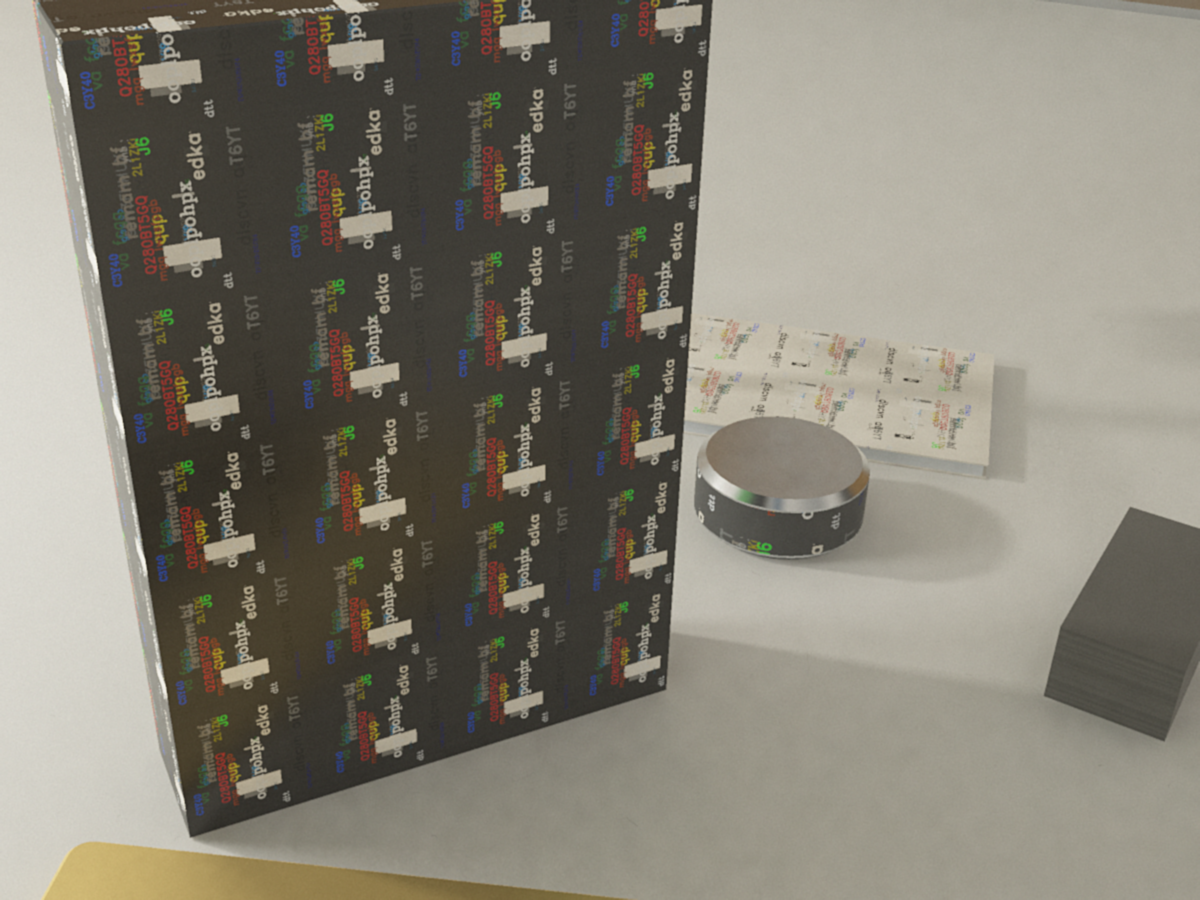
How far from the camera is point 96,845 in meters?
0.538

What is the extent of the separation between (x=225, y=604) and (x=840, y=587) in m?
0.308

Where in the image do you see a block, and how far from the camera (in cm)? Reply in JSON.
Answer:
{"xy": [1134, 628], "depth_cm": 62.1}

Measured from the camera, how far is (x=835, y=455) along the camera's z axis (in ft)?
2.417

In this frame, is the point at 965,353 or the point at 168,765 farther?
the point at 965,353

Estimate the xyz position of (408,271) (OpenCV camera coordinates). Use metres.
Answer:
(-0.062, -0.058, 0.482)

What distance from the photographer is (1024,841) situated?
56.9 cm

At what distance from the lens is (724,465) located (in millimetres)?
726

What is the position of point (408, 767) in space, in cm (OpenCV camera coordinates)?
(-7.6, 12.5, 59.0)

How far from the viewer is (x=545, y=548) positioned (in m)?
0.566

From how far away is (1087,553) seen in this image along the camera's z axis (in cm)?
73.2

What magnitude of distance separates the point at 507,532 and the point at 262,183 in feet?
0.552

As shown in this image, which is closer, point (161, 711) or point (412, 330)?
point (412, 330)

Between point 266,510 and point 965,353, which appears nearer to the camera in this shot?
point 266,510

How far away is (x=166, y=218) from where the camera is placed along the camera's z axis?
1.434ft

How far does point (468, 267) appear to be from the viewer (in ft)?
1.611

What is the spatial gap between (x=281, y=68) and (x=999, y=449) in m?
0.504

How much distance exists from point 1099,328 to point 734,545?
35.6 centimetres
